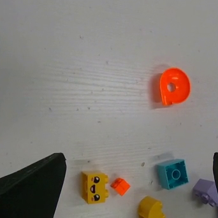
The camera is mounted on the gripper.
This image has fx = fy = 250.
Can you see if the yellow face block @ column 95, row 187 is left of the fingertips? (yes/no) yes
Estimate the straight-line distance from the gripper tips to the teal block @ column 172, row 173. 7.3 inches
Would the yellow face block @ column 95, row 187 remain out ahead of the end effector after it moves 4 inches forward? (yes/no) no
